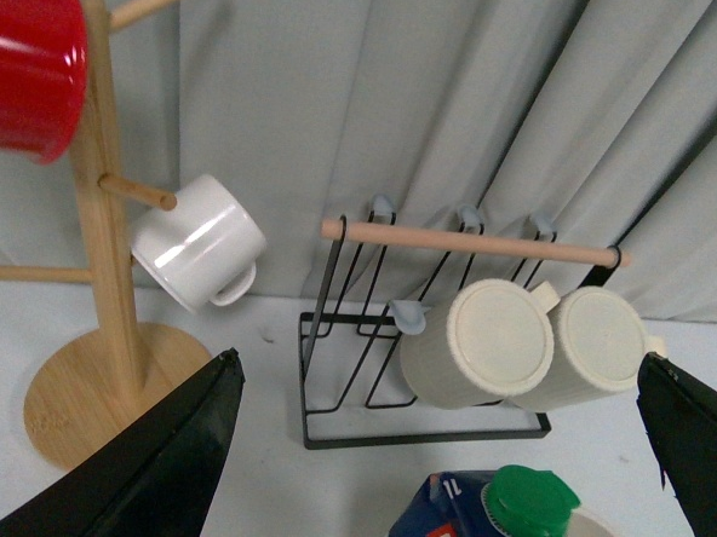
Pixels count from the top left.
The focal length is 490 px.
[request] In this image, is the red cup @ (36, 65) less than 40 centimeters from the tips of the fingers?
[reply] Yes
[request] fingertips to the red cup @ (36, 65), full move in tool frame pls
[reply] 12.7 centimeters left / 4.4 centimeters up / 9.5 centimeters forward
